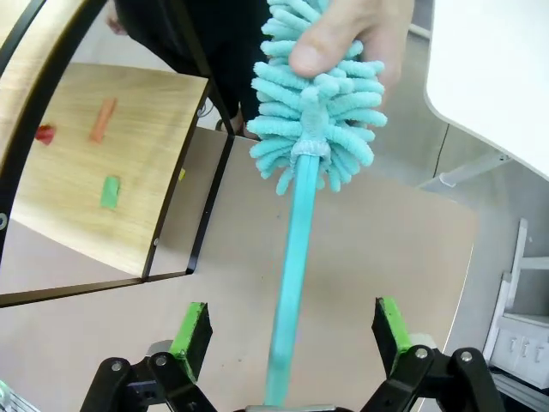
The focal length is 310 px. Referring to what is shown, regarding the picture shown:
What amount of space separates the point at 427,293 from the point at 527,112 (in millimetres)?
380

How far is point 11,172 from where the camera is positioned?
11.3 cm

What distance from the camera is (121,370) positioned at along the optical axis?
0.089 metres

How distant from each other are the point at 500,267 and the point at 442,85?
1.212 metres

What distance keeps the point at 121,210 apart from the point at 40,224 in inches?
4.89

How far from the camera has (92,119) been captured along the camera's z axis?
1.026ft

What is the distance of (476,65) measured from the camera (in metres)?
0.411

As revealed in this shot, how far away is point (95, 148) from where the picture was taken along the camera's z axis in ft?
1.008

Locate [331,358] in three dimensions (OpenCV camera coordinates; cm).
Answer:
(9.3, 20.0, 39.9)

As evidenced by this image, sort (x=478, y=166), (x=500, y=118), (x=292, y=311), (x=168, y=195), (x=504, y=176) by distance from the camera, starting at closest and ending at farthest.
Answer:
(x=292, y=311), (x=168, y=195), (x=500, y=118), (x=478, y=166), (x=504, y=176)

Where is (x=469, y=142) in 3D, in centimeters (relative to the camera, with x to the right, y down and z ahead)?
(97.0, -34.4, 123.7)

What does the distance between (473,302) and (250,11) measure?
1.427m

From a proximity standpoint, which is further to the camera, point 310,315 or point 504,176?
point 504,176

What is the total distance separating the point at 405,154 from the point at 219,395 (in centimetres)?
122.4

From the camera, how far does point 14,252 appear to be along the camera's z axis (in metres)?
0.492

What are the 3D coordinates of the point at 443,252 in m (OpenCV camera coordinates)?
(0.255, 0.054, 0.397)

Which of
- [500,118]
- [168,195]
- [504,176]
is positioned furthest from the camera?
[504,176]

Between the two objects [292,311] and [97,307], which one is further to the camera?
[97,307]

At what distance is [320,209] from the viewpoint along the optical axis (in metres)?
0.429

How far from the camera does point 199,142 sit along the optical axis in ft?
1.528

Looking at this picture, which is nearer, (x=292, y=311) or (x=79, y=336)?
(x=292, y=311)

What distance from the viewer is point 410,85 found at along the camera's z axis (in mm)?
1302

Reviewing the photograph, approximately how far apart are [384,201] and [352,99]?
12.08 inches
